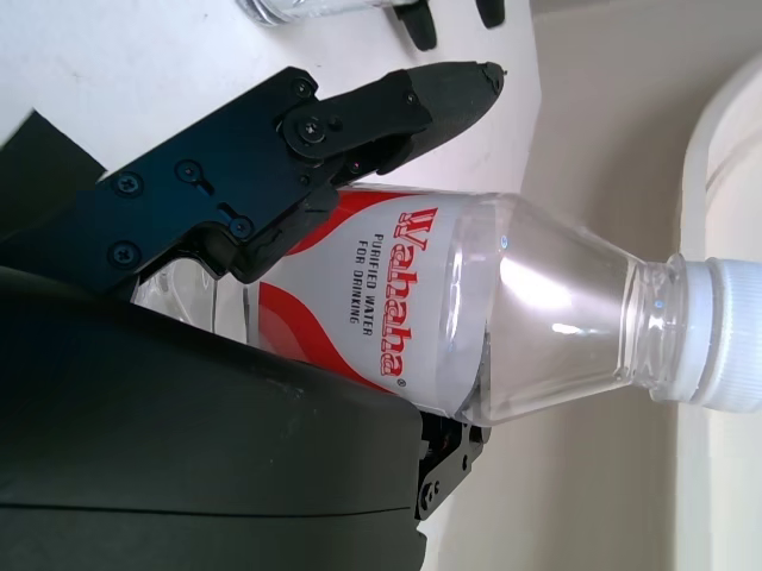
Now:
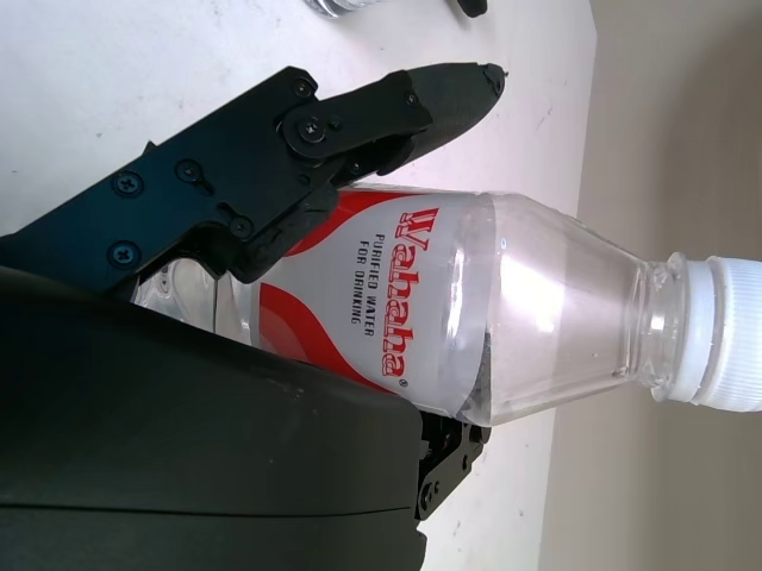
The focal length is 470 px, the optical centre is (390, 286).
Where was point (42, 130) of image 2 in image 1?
out of view
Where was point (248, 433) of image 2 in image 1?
on the gripper
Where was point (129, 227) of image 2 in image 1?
on the gripper
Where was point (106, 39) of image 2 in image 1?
out of view
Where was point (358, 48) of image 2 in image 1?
[294, 60]
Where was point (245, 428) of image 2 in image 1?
on the gripper
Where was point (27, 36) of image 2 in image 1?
out of view
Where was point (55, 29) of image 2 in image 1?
out of view
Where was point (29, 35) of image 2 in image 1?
out of view
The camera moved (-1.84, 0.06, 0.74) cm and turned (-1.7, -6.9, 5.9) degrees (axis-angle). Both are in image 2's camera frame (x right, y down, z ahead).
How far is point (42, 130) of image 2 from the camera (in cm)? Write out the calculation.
In image 1: out of view, so can't triangulate
Depth by eye ≈ 13.5 cm
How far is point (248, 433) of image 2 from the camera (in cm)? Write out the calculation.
In image 1: it moves with the camera, so can't triangulate
Depth by eye ≈ 6.2 cm
